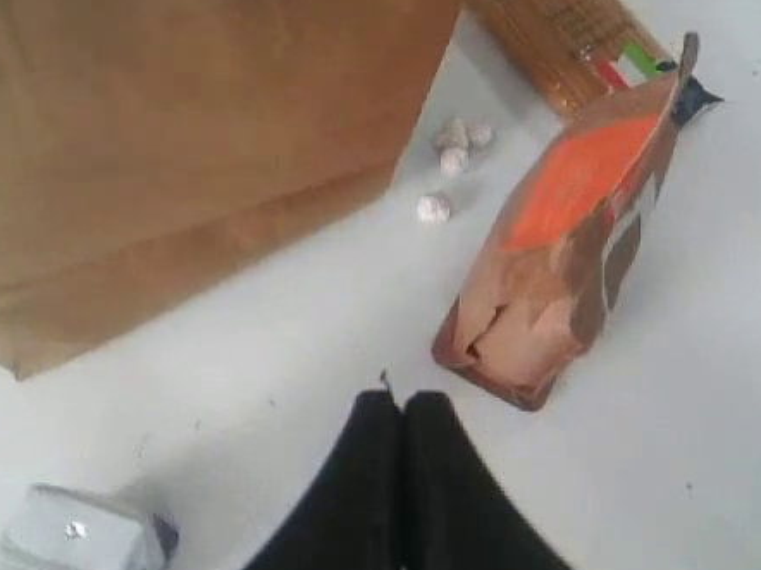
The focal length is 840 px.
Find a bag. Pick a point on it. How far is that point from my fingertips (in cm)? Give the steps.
Where the fingertips would meet: at (403, 452), depth ≈ 12.0 cm
Bag: at (541, 290), depth ≈ 31.6 cm
Forward = object depth - fingertip depth = 31.6 - 12.0 = 19.6 cm
Right of the fingertips ≈ 5.4 cm
Down from the fingertips ≈ -0.8 cm
Straight-line distance = √(forward² + right² + down²) = √(19.6² + 5.4² + (-0.8)²) = 20.3 cm
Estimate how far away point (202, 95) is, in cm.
28.1
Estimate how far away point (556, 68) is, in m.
0.494
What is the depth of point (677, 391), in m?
0.452
